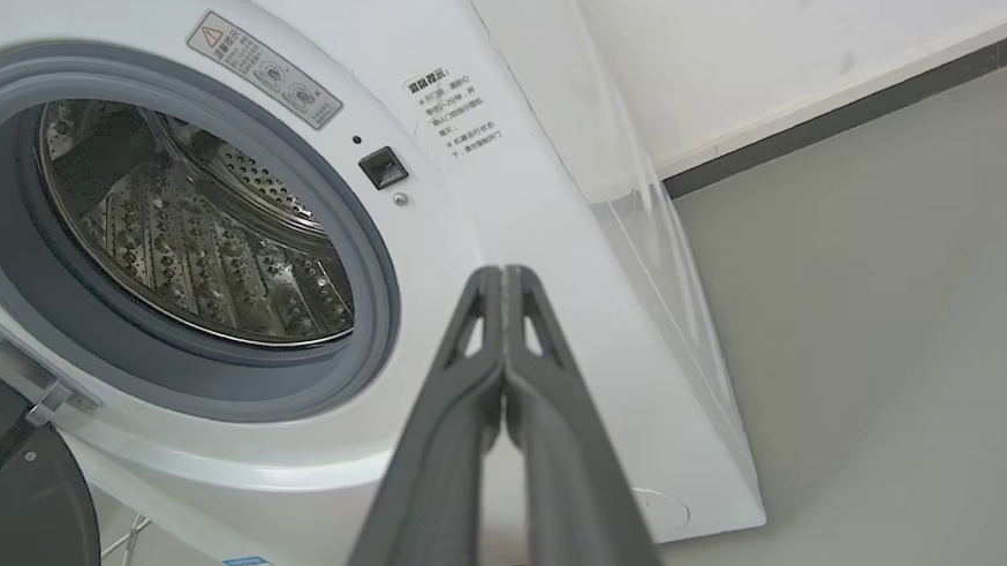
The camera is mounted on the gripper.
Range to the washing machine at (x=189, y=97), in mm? about 322mm
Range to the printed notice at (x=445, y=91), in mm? about 286mm
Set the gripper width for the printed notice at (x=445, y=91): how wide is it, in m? about 0.032m
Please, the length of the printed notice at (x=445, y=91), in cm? about 4.6cm
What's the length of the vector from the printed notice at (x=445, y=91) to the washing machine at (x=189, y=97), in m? about 0.155m
